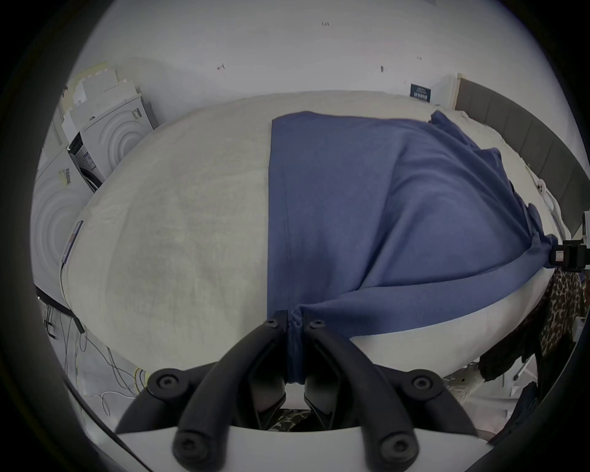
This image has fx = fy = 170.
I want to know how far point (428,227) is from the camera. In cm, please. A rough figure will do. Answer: 14 cm.
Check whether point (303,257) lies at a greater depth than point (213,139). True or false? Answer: False.
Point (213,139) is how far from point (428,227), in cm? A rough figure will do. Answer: 44 cm.
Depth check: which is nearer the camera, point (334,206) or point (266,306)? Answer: Point (266,306).
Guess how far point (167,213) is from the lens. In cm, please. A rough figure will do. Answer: 20 cm.
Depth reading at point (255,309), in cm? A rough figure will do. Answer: 12 cm.
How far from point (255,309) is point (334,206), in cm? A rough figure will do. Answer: 12 cm.
